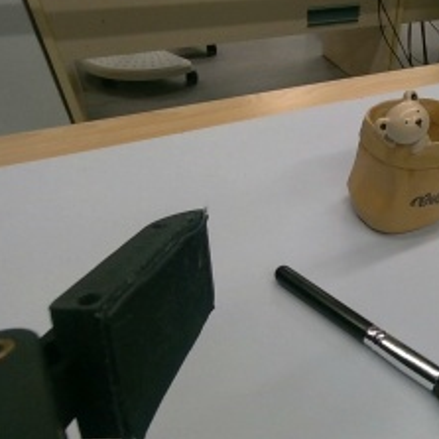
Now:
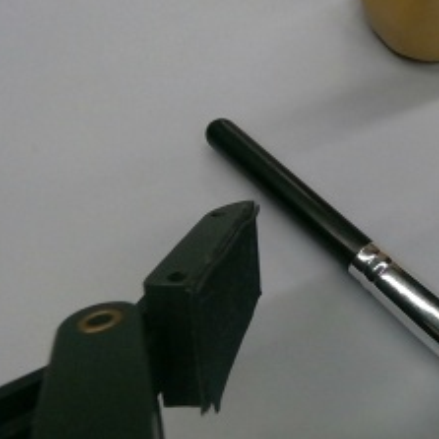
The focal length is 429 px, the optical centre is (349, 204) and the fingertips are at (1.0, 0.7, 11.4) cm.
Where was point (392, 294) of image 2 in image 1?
[388, 350]
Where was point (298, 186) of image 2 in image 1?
[331, 298]
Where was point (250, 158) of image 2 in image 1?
[302, 286]
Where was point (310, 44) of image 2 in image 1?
[323, 224]
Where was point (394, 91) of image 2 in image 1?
[375, 249]
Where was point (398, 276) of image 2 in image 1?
[390, 340]
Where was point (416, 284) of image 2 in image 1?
[400, 343]
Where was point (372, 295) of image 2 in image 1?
[377, 352]
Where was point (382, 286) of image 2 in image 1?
[383, 347]
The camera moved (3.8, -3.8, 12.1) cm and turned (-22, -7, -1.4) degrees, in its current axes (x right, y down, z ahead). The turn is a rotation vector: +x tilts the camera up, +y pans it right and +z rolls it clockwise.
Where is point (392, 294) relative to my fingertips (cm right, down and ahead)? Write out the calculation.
Match in image 1: (388, 350)
Lens distortion: small
Without the rotation = (388, 350) rotated by (22, 7, 1.4) degrees = (437, 182)
Disparity in y = 182 − 294 = -112 px
Pixels from centre = 182 − 204 = -22 px
Depth = (focal length × move down − pixels from centre × move ahead) / disparity = (429 × (-3.8) − (-22) × 12.1) / (-112) = (-1630.2 − (-266.2)) / (-112) = -1364 / (-112) = 12.2 cm
Right of the camera = (x − centre x) × depth / focal length = (392 − 349) × 12.2 / 429 = 1.2 cm
Down from the camera = (y − centre y) × depth / focal length = (294 − 204) × 12.2 / 429 = 2.6 cm
Offset = (right, down, depth) − fingertips = (1.2, 2.6, 12.2) − (1.0, 0.7, 11.4) = (0.2, 1.9, 0.8) cm
Between the fingers? no
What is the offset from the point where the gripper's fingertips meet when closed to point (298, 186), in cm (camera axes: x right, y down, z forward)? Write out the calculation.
Match in image 1: (331, 298)
Lens distortion: small
Without the rotation = (331, 298) rotated by (22, 7, 1.4) degrees = (384, 131)
Disparity in x = 384 − 298 = 86 px
Pixels from centre = 384 − 349 = 35 px
Depth = (focal length × move right − pixels from centre × move ahead) / disparity = (429 × 3.8 − 35 × 12.1) / 86 = (1630.2 − 423.5) / 86 = 1206.7 / 86 = 14.0 cm
Right of the camera = (x − centre x) × depth / focal length = (298 − 349) × 14.0 / 429 = -1.7 cm
Down from the camera = (y − centre y) × depth / focal length = (186 − 204) × 14.0 / 429 = -0.6 cm
Offset = (right, down, depth) − fingertips = (-1.7, -0.6, 14.0) − (1.0, 0.7, 11.4) = (-2.7, -1.3, 2.6) cm
Between the fingers? no
